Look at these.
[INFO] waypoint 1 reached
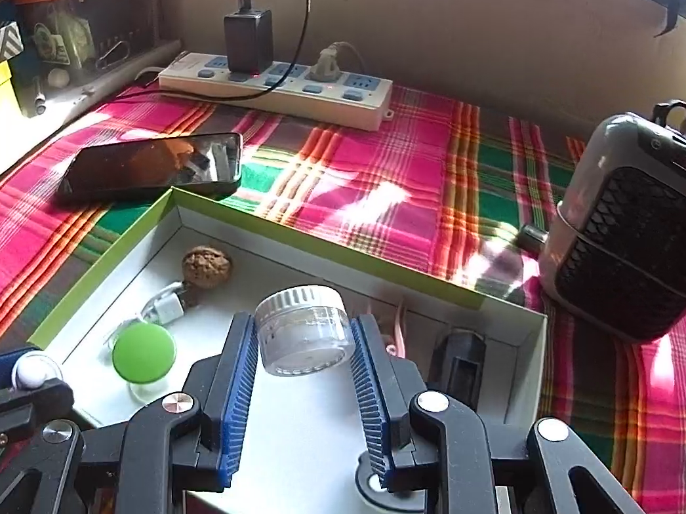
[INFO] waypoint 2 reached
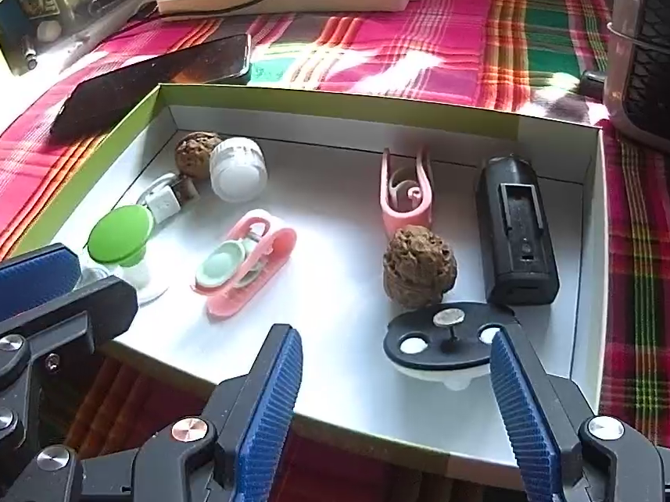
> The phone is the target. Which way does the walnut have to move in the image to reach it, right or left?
left
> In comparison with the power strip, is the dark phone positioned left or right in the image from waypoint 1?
left
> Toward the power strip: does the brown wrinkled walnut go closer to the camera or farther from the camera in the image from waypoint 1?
farther
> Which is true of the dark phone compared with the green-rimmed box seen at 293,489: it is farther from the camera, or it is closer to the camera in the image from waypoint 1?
farther
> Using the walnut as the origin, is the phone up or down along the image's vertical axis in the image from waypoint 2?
up
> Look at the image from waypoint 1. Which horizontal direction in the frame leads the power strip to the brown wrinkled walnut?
left
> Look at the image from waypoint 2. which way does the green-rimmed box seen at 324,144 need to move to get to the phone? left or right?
left
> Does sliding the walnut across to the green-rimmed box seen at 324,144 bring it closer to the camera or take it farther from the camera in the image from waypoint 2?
farther
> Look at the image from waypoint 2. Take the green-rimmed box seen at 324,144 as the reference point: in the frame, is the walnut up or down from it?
down
